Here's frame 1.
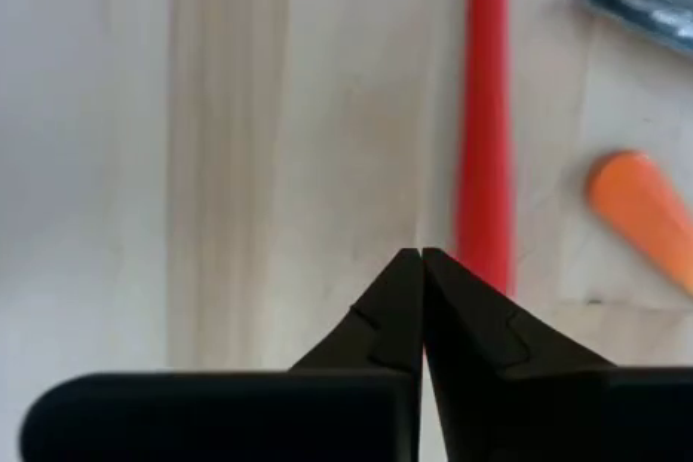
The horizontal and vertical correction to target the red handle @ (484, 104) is 1.9 cm to the right and 3.0 cm up.
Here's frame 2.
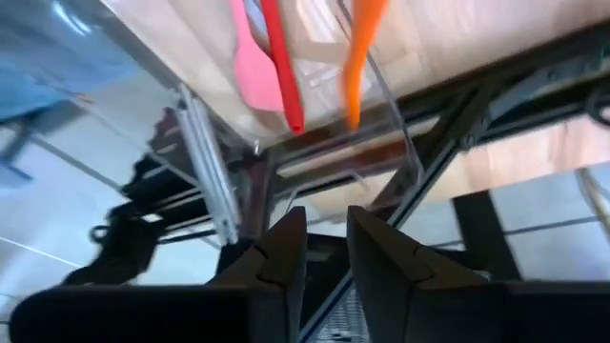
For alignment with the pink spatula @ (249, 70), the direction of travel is left.
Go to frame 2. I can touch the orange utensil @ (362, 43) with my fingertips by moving 3.5 cm to the right, 6.4 cm up and 15.8 cm forward.
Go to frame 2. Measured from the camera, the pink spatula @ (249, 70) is 25.4 cm away.
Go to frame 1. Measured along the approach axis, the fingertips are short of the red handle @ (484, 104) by 4.6 cm.
